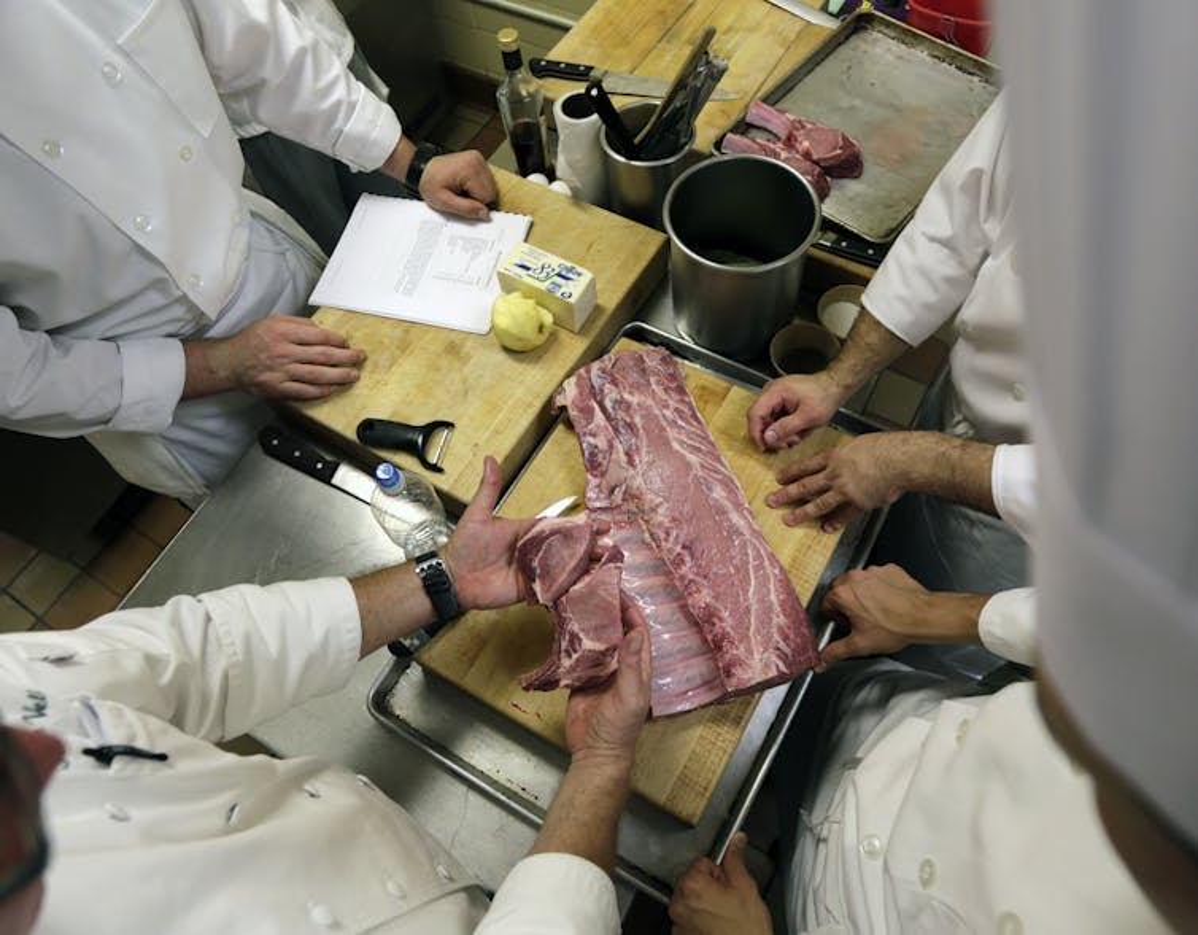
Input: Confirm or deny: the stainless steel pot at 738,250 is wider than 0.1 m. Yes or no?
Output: Yes.
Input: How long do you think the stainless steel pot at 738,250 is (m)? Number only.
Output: 0.26
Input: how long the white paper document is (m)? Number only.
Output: 0.28
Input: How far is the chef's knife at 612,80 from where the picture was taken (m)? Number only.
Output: 1.31
